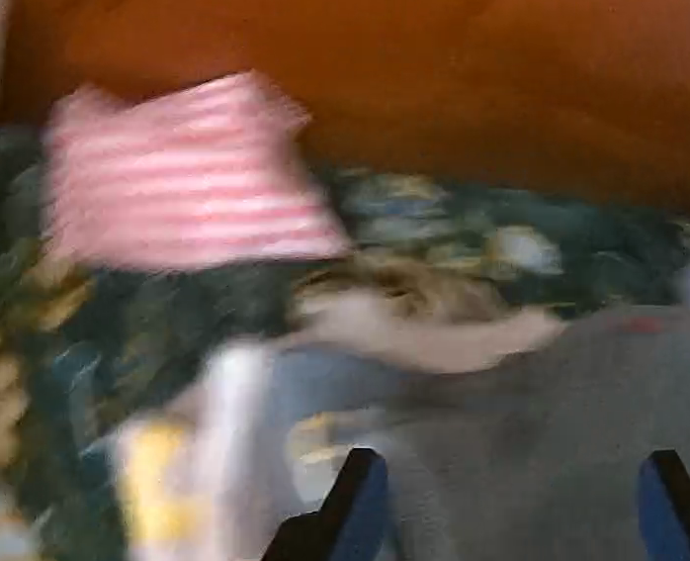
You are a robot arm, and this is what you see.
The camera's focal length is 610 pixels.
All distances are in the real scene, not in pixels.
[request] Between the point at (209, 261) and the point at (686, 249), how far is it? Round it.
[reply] 0.72 m
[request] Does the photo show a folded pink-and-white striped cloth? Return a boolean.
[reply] true
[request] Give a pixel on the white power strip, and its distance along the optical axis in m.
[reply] white power strip not found
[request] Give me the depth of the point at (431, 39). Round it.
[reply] 0.45 m
